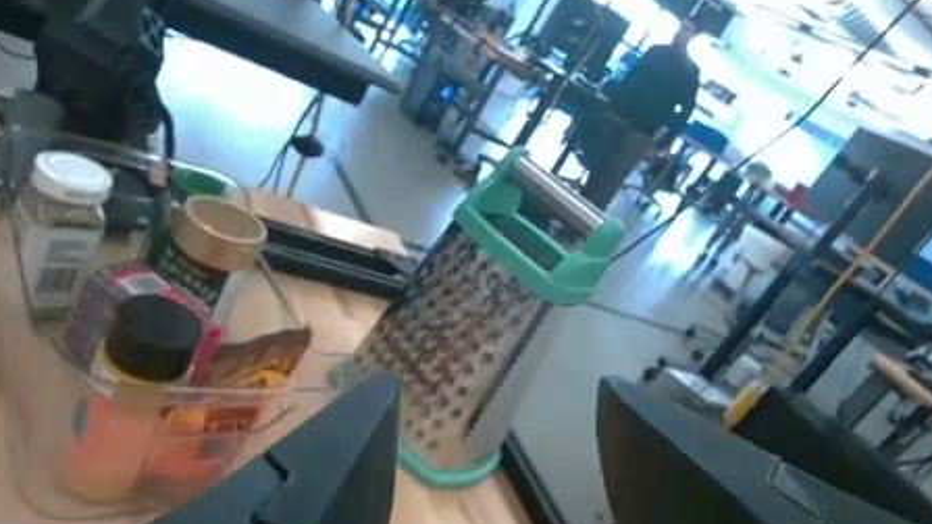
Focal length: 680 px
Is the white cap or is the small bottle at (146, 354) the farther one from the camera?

The white cap is the farther one.

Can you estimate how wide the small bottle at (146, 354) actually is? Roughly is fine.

4 cm, roughly.

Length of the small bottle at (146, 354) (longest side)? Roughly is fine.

It's about 12 cm long.

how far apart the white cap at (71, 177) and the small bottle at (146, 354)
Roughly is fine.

approx 16 cm

